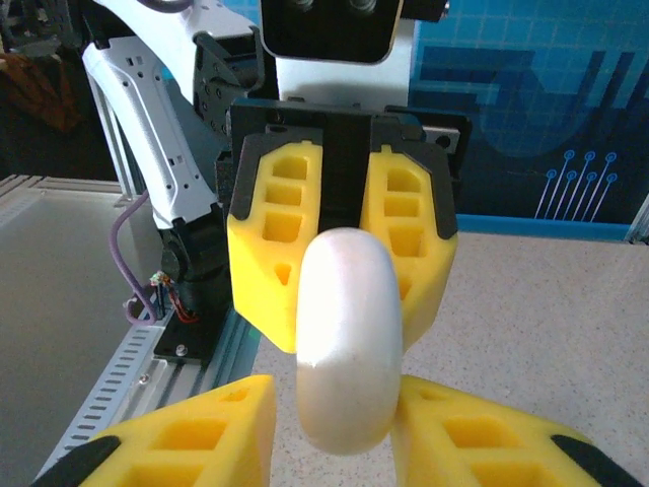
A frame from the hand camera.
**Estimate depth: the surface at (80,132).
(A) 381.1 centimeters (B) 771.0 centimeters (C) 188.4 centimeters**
C

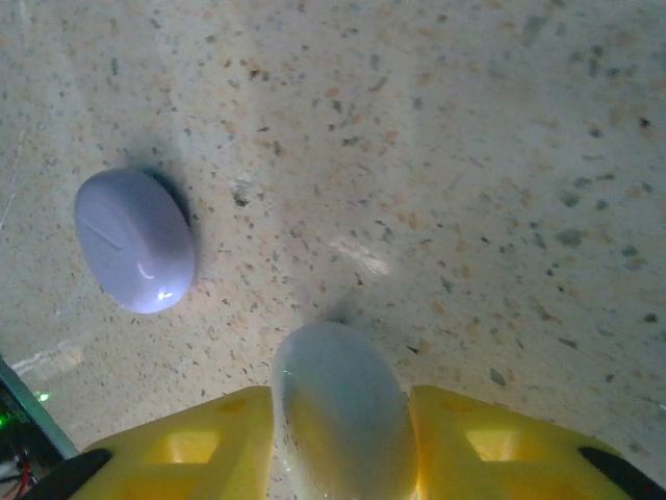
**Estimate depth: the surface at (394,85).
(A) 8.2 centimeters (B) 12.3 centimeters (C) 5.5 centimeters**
A

